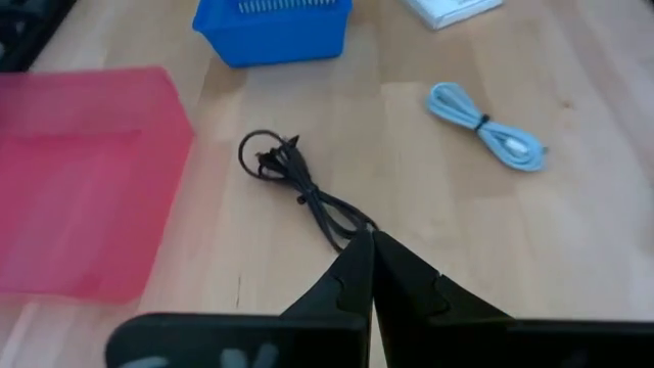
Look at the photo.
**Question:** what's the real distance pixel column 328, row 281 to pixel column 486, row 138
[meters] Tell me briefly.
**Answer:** About 0.24 meters apart.

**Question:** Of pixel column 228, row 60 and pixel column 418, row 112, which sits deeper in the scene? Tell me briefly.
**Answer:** Farther: pixel column 228, row 60

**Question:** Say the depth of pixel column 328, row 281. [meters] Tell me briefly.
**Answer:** Roughly 0.07 meters from the viewpoint.

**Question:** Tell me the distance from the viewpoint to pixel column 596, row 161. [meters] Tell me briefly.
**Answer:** Approximately 0.26 meters.

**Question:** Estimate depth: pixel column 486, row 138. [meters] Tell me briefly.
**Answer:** Close to 0.27 meters.

